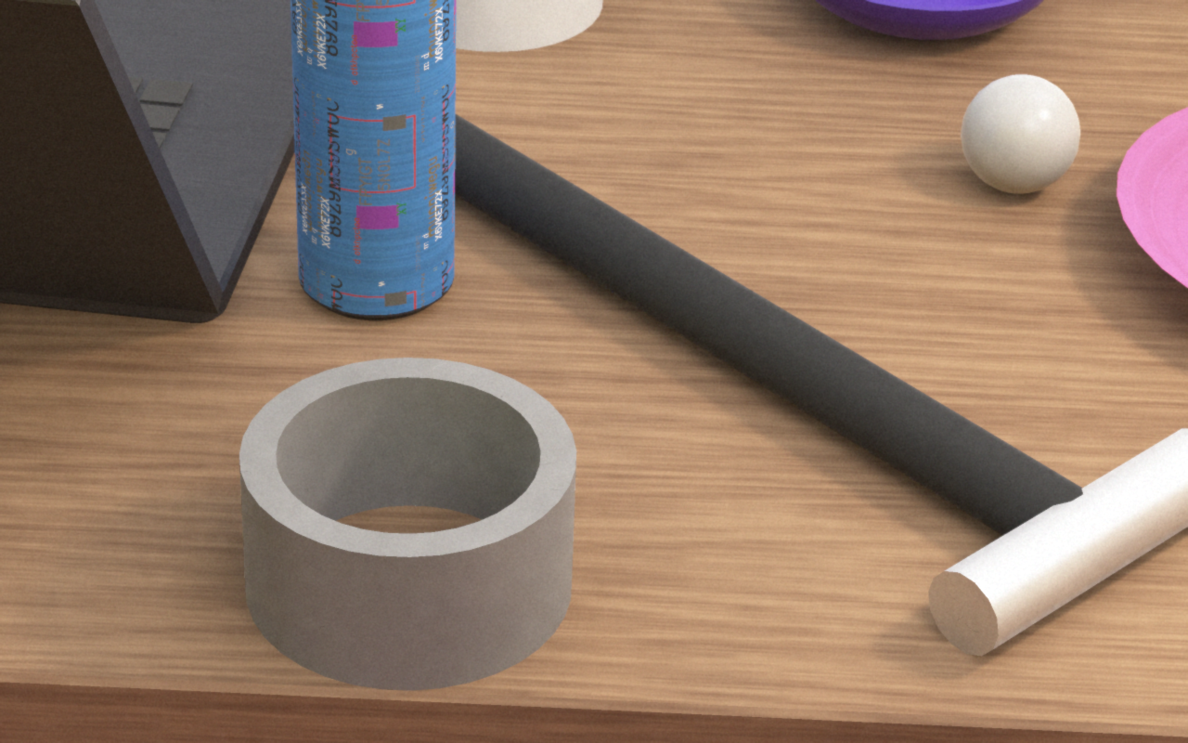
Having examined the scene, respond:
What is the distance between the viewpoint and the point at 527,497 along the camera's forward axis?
82.0cm

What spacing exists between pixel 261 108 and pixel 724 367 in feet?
0.720

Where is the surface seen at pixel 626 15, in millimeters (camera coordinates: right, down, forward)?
(13, -143, 1165)

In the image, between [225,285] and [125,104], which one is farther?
[225,285]

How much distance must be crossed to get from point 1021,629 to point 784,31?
0.384 m

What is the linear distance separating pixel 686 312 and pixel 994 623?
0.178 metres

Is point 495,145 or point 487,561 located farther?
point 495,145

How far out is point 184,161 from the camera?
1036 mm

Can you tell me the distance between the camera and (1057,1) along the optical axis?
1.187m

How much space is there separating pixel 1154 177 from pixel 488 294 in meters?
0.243

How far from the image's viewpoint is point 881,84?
1125 millimetres

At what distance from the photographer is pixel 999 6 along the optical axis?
112.0 cm

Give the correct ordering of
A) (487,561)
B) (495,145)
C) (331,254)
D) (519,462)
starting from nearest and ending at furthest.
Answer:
(487,561) < (519,462) < (331,254) < (495,145)

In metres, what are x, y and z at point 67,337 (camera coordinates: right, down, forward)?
(-0.175, -0.011, 0.963)

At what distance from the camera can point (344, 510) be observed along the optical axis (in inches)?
34.91

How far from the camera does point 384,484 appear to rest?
88.8cm

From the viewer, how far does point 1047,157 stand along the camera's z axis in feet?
3.395
